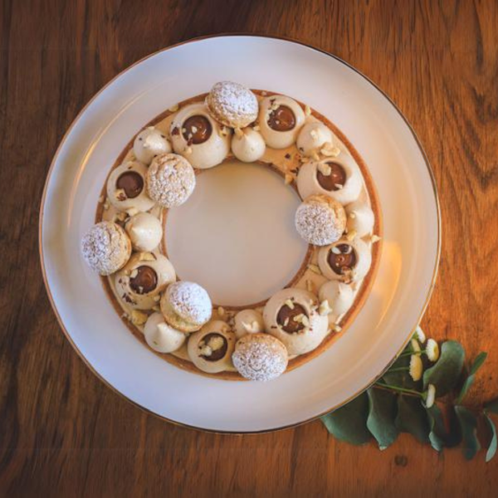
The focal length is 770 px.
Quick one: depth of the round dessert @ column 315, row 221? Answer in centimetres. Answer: 53.8
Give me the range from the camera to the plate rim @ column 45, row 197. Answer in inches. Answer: 23.0
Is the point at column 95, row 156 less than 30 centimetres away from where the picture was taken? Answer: No
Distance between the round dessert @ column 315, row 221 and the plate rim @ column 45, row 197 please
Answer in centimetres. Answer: 20.8
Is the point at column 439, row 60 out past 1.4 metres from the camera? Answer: No
